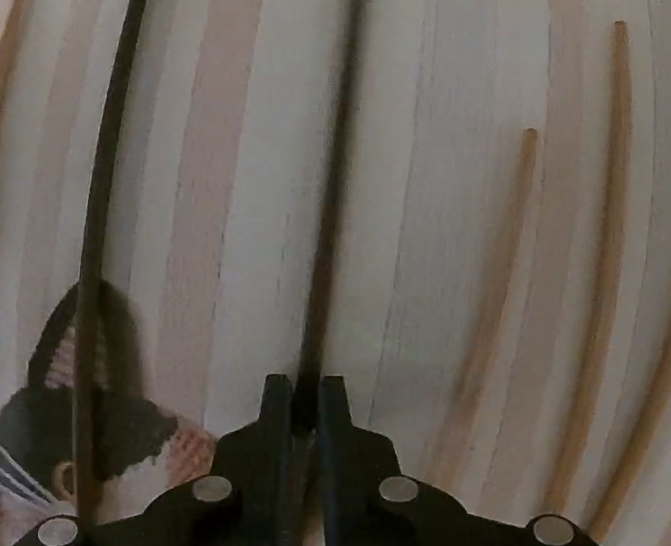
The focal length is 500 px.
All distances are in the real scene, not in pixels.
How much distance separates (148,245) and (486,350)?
7.8 centimetres

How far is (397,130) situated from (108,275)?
71 millimetres

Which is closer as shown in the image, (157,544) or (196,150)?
(157,544)

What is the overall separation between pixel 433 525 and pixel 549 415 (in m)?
0.056

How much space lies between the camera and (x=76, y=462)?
4.20 inches

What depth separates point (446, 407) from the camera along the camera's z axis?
0.109 meters

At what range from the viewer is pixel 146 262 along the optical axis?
104mm

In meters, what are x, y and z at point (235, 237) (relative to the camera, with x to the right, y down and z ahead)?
(-0.021, -0.007, 0.104)

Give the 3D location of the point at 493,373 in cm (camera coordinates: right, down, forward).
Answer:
(3.6, 2.3, 10.9)

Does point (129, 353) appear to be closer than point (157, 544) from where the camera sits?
No

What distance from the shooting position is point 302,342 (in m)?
0.107

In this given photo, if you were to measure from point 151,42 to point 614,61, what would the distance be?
0.370 ft

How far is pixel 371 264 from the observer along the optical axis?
0.106 m

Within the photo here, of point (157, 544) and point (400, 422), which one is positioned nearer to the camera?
point (157, 544)

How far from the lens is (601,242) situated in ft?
0.354

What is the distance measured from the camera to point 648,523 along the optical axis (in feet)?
0.377

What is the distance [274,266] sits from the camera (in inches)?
4.14

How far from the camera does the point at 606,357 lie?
0.110 m

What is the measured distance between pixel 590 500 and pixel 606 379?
3.5 centimetres

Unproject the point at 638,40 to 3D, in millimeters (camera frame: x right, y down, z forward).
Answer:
(81, -60, 105)
